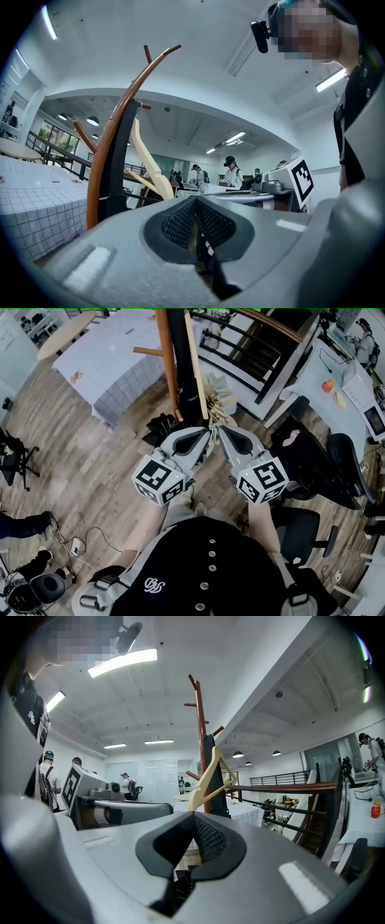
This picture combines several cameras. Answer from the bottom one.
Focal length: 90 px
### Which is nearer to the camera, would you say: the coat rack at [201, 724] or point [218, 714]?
The coat rack at [201, 724].

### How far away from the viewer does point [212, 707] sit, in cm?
233.0 cm.

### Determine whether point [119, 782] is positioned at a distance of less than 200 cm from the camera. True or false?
False.

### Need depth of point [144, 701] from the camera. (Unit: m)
2.397 m.

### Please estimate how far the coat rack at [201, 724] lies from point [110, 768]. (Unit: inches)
246.9 in.

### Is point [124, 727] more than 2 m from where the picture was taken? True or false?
True.

